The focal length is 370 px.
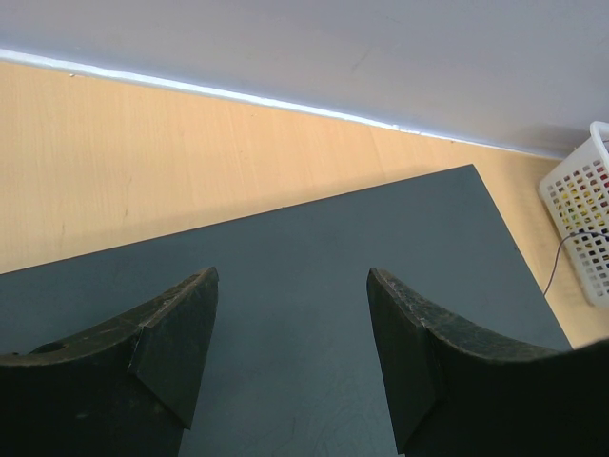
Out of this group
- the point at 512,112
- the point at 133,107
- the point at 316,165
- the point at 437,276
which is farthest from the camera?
the point at 512,112

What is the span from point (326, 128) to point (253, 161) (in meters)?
0.099

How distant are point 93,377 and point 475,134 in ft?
1.748

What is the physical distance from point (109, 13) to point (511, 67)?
37.0 cm

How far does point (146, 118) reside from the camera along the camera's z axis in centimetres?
27.4

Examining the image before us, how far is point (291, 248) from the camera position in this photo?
0.241 meters

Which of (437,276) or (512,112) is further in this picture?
(512,112)

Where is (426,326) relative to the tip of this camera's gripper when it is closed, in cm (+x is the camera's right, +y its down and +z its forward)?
(3.3, 0.5, -6.4)

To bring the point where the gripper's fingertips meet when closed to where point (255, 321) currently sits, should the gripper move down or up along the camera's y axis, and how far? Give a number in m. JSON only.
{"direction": "down", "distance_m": 0.033}

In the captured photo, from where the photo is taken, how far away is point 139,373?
3.21 inches

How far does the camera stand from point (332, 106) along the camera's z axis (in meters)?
0.378

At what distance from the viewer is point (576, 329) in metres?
0.462

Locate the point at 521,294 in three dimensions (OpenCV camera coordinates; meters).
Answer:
(0.202, 0.057, 0.347)

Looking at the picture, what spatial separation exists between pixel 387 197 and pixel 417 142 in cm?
16.8

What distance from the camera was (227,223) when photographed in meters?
0.225

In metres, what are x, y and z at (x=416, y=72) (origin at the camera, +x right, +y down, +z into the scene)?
(0.107, -0.157, 0.361)

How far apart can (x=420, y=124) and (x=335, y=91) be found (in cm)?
13.8

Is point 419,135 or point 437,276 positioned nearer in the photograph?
point 437,276

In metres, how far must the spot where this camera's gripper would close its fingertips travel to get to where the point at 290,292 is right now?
0.082

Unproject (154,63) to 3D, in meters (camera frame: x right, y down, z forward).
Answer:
(-0.117, -0.130, 0.282)

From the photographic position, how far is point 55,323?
16.3cm

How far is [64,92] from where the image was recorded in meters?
0.251

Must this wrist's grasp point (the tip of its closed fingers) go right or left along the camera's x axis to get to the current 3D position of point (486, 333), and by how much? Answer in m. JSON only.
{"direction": "right", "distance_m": 0.045}

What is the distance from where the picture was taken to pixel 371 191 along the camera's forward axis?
29.9cm

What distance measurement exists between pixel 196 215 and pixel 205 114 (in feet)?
0.300

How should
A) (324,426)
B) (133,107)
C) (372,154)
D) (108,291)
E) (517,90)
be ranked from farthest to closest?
(517,90) > (372,154) > (133,107) > (324,426) > (108,291)

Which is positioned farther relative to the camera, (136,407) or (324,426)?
(324,426)
